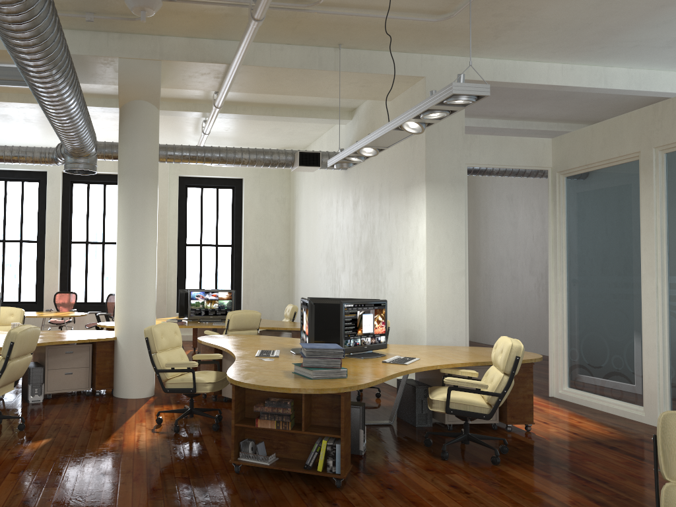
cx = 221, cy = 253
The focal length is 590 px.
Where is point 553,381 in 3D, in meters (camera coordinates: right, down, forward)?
(4.36, 1.67, 7.68)

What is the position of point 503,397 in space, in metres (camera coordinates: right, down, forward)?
(2.29, 1.16, 4.74)

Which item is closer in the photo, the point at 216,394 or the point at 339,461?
the point at 339,461

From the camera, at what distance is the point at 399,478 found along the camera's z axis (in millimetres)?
4407

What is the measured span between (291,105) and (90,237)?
12.0 meters

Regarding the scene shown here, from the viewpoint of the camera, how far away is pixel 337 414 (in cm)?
443

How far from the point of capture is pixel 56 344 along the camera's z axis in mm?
7206

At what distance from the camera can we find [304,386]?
410cm

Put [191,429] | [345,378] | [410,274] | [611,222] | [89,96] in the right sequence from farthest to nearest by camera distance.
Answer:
[89,96]
[410,274]
[611,222]
[191,429]
[345,378]

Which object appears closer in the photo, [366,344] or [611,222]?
[366,344]

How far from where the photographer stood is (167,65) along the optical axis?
7.29 metres

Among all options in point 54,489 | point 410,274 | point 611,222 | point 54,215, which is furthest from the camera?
point 54,215

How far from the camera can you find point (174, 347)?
6132 mm

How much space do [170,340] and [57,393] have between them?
2274 millimetres

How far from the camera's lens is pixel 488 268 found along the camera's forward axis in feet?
46.3

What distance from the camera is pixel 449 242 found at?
24.7ft

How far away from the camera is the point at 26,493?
13.1 ft

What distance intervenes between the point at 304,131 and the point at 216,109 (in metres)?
3.42

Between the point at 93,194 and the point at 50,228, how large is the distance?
6.95 meters

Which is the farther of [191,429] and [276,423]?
[191,429]

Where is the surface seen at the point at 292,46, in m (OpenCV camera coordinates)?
(0.89, -2.60, 7.36)

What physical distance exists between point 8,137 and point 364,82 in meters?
7.98

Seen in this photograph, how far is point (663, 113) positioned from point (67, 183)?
1135 centimetres
